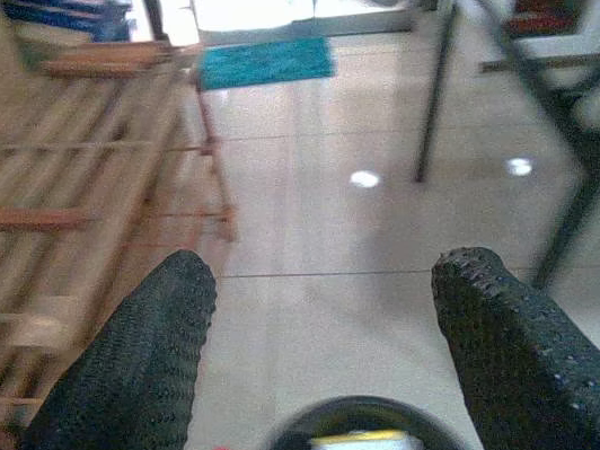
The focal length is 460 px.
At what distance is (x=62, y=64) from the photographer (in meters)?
0.767

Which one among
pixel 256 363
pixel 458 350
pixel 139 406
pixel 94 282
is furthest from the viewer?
pixel 256 363

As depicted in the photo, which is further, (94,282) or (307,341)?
(307,341)

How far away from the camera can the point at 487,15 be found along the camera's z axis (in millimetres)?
683

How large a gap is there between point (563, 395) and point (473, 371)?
0.021 m

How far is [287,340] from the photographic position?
2.913ft

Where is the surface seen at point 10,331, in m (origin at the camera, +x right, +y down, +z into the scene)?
(-0.294, 0.108, 0.446)

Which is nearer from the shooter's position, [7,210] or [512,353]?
[512,353]

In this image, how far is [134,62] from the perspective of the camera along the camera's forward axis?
741 mm

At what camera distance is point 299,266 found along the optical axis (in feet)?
3.322

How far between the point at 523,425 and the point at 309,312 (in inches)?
34.46

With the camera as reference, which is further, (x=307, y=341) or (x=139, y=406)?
(x=307, y=341)

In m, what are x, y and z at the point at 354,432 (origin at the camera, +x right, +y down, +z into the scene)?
(0.068, 0.260, 0.559)

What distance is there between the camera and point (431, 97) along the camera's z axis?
1031 millimetres

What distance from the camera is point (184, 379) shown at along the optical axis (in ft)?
0.241

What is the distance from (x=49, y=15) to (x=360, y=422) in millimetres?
965

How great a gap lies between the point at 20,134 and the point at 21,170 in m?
0.090

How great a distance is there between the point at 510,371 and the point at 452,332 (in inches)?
0.75

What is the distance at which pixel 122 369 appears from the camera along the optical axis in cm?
6.0

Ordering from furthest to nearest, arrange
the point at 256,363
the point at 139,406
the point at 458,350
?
1. the point at 256,363
2. the point at 458,350
3. the point at 139,406

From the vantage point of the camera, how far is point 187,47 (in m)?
0.832

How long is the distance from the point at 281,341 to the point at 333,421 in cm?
33.8

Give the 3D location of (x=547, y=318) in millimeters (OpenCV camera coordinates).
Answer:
(36, 14, 66)
